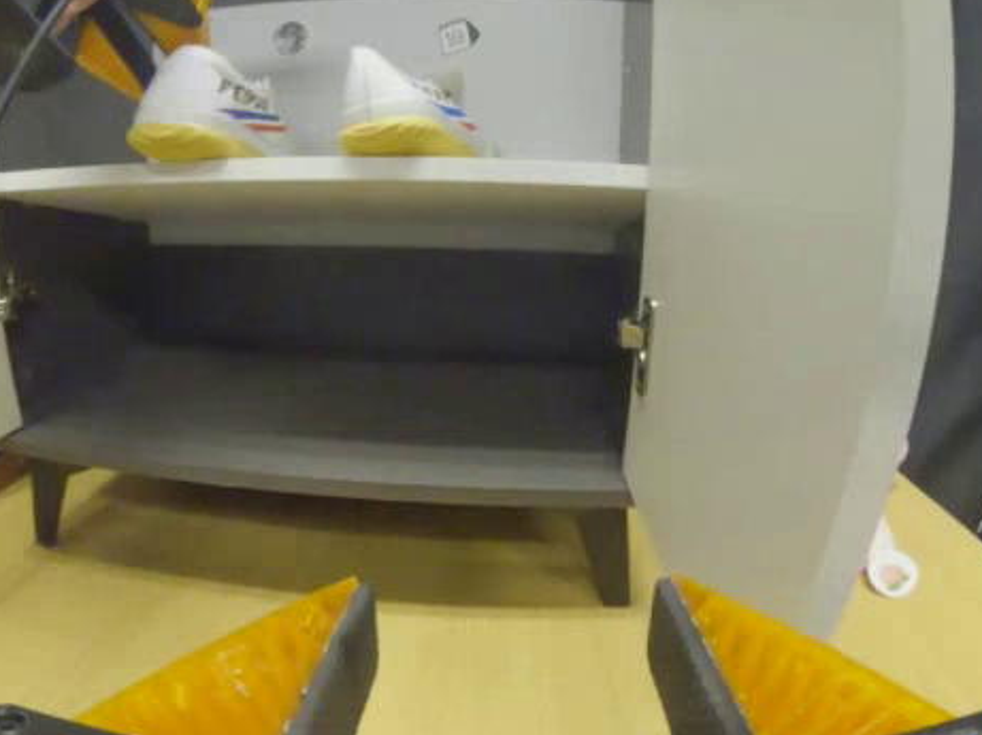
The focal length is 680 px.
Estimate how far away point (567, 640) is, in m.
0.415
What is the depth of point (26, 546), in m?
0.447
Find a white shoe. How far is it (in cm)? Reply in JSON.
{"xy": [203, 122], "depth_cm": 36.1}
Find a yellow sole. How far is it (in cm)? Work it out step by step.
Pixel: (390, 137)
Edge pixels: (339, 135), (456, 137)
Span in pixels = sqrt((456 - 339)^2 + (137 - 135)^2) = 117 px
True span ≈ 6.8 cm
Depth = focal length * true span / span in pixels = 680 * 6.8 / 117 = 39.5 cm
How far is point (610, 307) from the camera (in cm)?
65.4
